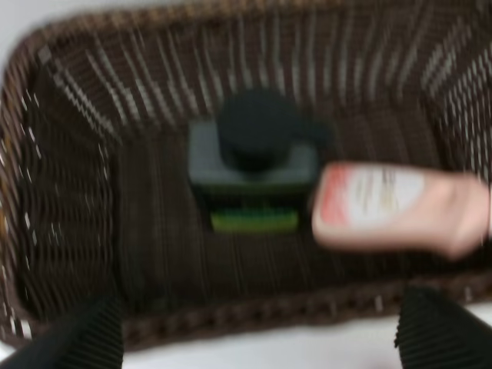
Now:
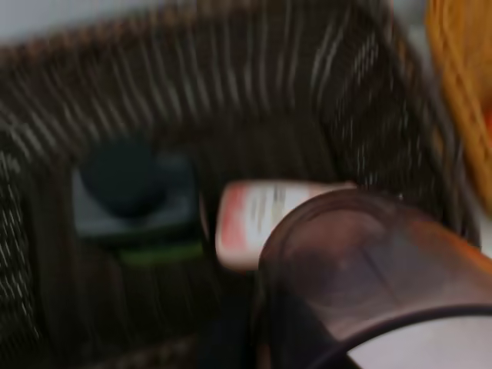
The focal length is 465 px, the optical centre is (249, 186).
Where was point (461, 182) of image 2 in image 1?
out of view
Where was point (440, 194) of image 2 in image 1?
out of view
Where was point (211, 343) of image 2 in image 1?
on the gripper
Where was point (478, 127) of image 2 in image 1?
out of view
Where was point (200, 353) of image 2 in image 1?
on the gripper
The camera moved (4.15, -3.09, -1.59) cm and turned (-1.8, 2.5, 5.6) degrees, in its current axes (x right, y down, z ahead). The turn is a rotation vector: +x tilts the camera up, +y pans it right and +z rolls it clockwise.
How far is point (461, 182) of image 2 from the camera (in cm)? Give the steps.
Same point in image 1: out of view, so can't triangulate
Depth by eye: about 27.6 cm
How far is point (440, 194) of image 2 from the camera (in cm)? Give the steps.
Same point in image 1: out of view, so can't triangulate
Depth by eye: about 28.1 cm
